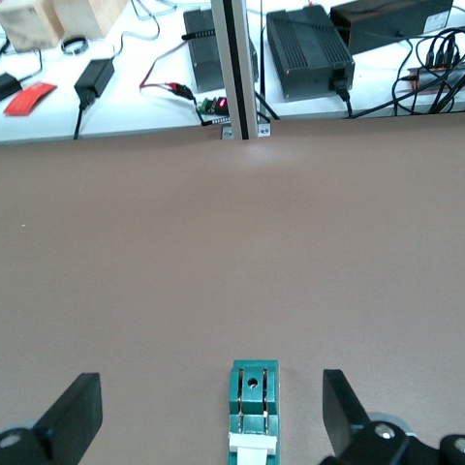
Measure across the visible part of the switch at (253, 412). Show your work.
Actual size ≈ 4.3 cm
Edge pixels: (229, 412), (278, 412)
Apparent size = 278 − 229 = 49 px
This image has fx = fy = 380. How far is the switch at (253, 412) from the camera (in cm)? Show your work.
Depth = focal length × actual size ÷ apparent size = 380 × 4.3 ÷ 49 = 33.3 cm
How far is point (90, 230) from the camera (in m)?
0.523
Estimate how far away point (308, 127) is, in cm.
59.8
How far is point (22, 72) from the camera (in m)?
0.831
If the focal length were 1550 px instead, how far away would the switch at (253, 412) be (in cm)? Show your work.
Depth = focal length × actual size ÷ apparent size = 1550 × 4.3 ÷ 49 = 136.0 cm
